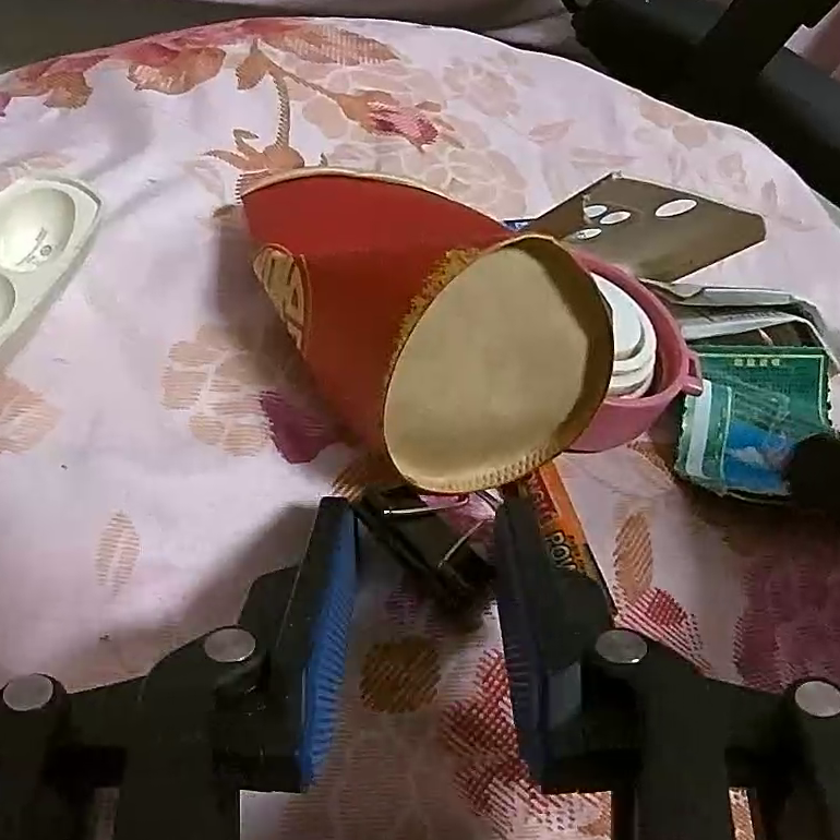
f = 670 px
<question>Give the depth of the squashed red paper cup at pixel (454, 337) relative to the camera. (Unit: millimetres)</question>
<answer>Roughly 116 mm from the viewpoint.</answer>
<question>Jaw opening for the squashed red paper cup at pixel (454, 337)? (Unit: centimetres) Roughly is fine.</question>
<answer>It's about 5 cm across.</answer>
